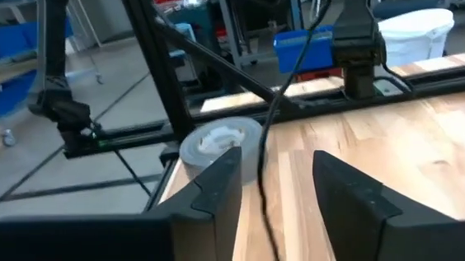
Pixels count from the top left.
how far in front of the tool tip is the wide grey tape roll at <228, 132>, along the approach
About 32.1 cm

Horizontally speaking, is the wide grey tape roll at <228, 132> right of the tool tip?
No

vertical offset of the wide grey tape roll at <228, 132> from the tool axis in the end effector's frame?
13.4 cm down

